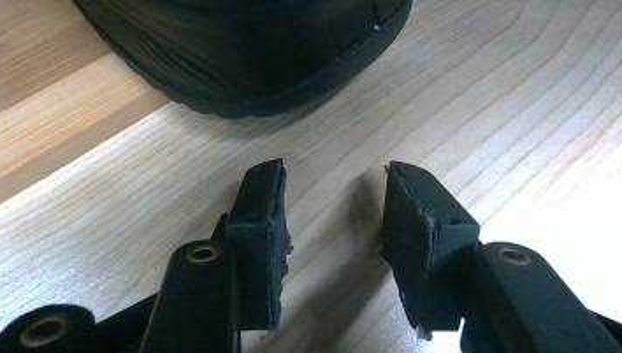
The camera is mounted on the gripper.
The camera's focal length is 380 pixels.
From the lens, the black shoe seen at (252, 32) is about 3.2 inches away.
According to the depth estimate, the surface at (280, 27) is 3.2 inches from the camera.
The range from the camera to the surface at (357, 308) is 4.0 inches.
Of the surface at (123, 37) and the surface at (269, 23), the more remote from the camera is the surface at (123, 37).
